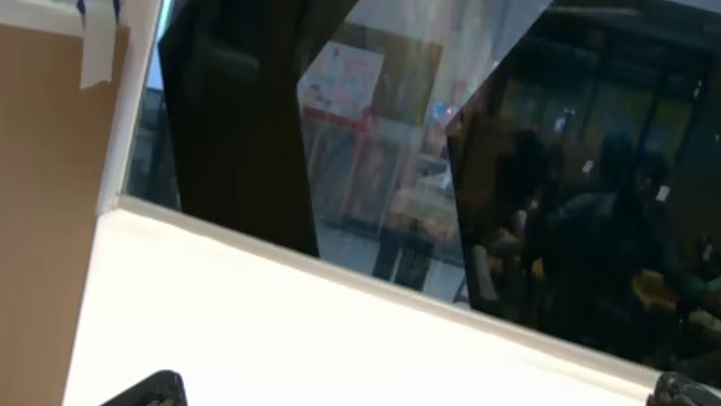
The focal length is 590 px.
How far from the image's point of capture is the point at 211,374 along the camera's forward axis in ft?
2.630

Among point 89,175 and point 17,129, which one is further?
point 89,175

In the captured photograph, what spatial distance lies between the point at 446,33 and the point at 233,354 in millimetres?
495

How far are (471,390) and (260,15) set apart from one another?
21.36 inches

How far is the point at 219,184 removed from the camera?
0.806 meters

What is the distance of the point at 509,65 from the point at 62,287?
634 millimetres

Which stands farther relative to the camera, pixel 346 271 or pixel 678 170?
pixel 346 271

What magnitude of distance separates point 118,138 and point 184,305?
0.238 metres

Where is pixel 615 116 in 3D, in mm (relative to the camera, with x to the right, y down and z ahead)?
(302, -102, 666)

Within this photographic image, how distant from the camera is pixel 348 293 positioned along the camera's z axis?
0.739 meters

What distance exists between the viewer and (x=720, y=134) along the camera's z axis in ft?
2.094

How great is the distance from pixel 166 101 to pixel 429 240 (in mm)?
400

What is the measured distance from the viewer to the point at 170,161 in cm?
82.1

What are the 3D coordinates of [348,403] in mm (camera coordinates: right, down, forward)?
(-13, 256, 755)

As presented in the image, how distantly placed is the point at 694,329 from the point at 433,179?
364mm

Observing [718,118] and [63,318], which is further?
[63,318]

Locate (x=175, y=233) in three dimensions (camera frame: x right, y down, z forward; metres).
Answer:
(-0.240, 0.040, 0.794)

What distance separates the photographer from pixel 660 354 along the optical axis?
0.682m

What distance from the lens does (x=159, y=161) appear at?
2.706 feet

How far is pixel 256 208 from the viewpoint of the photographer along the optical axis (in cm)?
79.6

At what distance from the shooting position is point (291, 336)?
766 millimetres
